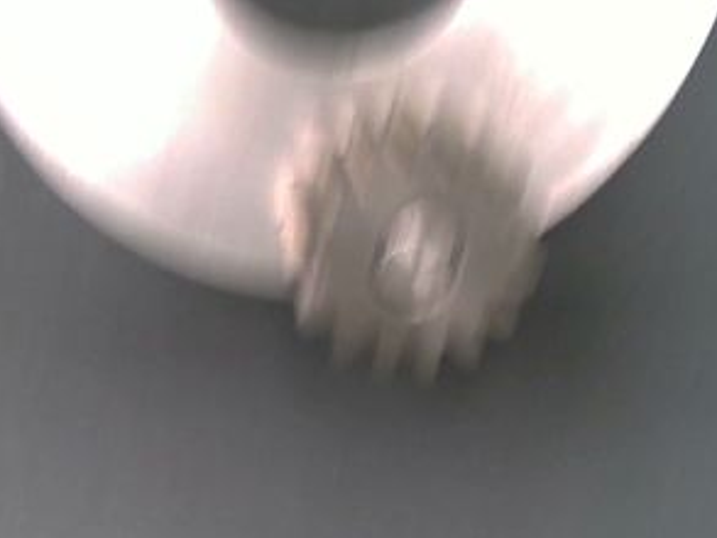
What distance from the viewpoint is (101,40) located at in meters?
0.170

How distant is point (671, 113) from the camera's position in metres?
0.192

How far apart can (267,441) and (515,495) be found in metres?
0.061

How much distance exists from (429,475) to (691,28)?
10.8 cm

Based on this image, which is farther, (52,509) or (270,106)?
(52,509)

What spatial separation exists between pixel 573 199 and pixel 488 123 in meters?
0.027

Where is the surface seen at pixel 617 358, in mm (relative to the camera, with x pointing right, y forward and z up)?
(56, 213, -20)

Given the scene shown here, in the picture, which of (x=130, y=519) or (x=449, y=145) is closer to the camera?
(x=449, y=145)

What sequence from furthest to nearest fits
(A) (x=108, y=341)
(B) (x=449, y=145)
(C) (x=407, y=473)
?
(C) (x=407, y=473), (A) (x=108, y=341), (B) (x=449, y=145)

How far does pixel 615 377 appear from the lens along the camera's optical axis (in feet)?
0.706

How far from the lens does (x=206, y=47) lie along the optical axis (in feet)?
0.567

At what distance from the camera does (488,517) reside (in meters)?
0.228

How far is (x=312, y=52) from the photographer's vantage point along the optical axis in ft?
0.576

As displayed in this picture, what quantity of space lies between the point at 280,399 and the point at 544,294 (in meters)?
0.060

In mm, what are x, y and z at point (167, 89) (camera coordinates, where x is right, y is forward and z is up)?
(-35, 175, 32)

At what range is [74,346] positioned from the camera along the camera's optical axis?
197 millimetres

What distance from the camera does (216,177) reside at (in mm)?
182

